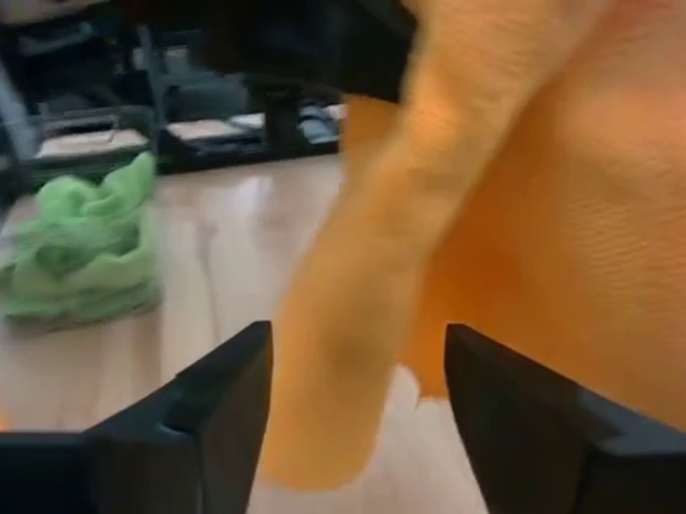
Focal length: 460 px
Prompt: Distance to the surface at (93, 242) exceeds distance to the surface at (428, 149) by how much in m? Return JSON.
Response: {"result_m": 0.25}

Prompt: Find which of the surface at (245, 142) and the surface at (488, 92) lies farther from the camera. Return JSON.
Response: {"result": "surface at (245, 142)"}

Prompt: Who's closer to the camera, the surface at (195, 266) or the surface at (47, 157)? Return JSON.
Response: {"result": "surface at (195, 266)"}

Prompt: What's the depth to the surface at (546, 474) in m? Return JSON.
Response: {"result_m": 0.07}

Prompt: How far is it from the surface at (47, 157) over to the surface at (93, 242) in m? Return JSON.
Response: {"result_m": 0.33}

